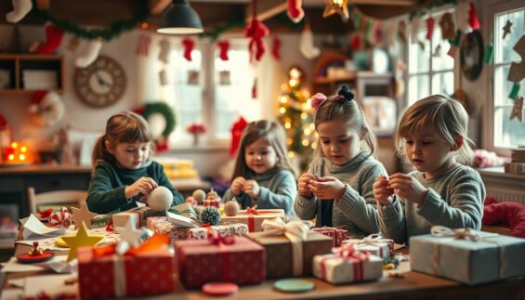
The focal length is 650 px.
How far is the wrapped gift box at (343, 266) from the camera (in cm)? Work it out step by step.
Opposite edges: (312, 268), (383, 260)
Real size ≈ 19.3 cm
Size in pixels = √((383 − 312)² + (268 − 260)²) = 71 px
Distance = focal length × real size / size in pixels = 650 × 19.3 / 71 = 176.7 cm
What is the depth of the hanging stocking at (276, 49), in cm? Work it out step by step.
Opposite edges: (276, 36), (275, 59)
Real size ≈ 25.0 cm
Size in pixels = √((276 − 275)² + (59 − 36)²) = 23 px
Distance = focal length × real size / size in pixels = 650 × 25.0 / 23 = 706.5 cm
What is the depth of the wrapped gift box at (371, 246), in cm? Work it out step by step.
Opposite edges: (345, 239), (390, 256)
Real size ≈ 14.9 cm
Size in pixels = √((390 − 345)² + (256 − 239)²) = 48 px
Distance = focal length × real size / size in pixels = 650 × 14.9 / 48 = 201.8 cm
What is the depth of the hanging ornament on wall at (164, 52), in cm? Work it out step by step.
Opposite edges: (165, 38), (164, 63)
Real size ≈ 25.3 cm
Size in pixels = √((165 − 164)² + (63 − 38)²) = 25 px
Distance = focal length × real size / size in pixels = 650 × 25.3 / 25 = 657.8 cm
